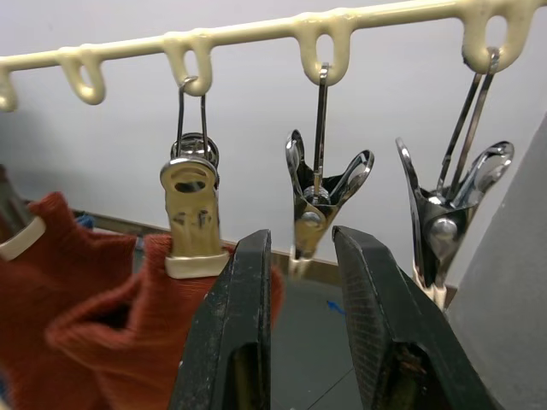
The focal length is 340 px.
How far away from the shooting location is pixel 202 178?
12.3 cm

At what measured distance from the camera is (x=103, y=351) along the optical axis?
0.120 metres

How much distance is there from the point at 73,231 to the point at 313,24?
0.527ft

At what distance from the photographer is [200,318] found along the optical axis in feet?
0.219

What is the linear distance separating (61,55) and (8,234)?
3.39 inches

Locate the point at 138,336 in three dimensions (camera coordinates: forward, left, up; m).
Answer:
(0.117, 0.049, -0.048)

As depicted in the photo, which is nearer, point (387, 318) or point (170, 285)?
point (387, 318)

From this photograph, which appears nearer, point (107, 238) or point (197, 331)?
point (197, 331)

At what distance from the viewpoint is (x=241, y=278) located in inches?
2.90

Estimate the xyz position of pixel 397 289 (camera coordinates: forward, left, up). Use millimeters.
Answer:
(71, -26, -18)

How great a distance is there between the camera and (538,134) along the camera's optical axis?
64.3cm

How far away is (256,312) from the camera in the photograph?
66mm

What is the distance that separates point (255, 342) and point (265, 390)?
0.011 metres

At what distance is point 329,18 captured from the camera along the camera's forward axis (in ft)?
0.385

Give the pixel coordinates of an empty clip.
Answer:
[318,206]

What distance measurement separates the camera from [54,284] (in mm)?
160

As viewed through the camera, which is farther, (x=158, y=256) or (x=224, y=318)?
(x=158, y=256)

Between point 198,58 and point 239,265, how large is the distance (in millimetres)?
97
